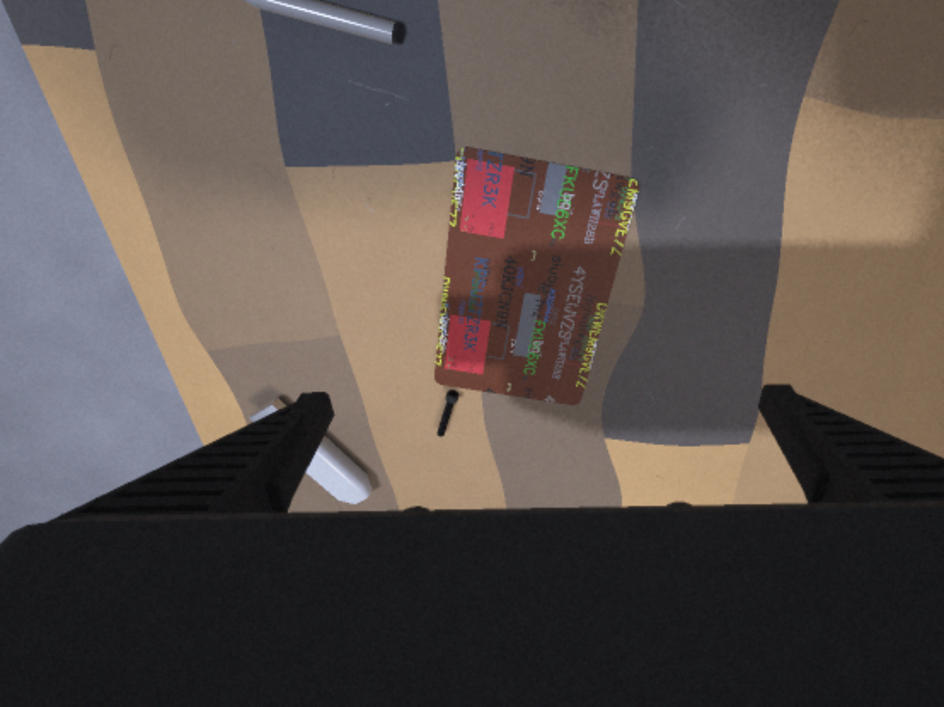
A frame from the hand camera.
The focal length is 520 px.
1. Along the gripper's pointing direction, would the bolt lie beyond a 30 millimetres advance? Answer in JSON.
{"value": true}
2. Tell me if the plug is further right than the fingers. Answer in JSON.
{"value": false}
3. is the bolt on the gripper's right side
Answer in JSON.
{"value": false}
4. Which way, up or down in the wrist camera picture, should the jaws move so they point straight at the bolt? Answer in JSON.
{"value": "down"}
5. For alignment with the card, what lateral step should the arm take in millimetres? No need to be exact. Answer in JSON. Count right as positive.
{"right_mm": -5}
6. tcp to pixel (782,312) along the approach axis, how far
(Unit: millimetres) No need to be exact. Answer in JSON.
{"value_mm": 53}
